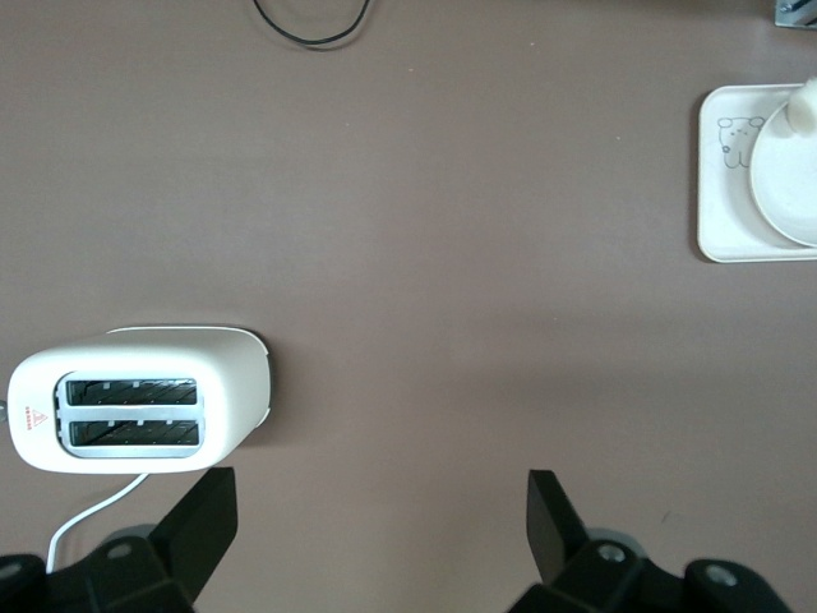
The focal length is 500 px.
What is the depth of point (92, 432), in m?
0.527
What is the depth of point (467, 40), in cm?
61.7
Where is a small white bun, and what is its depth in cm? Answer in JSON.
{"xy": [798, 121], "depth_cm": 62.0}
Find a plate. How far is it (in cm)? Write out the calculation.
Location: (784, 153)
Endpoints: (783, 105), (783, 234)
Size in the image = 234 - 105 = 129 px
Real size ≈ 16.4 cm
Depth = focal length · real size / size in the image = 500 · 16.4 / 129 = 63.6 cm
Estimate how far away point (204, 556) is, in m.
0.130
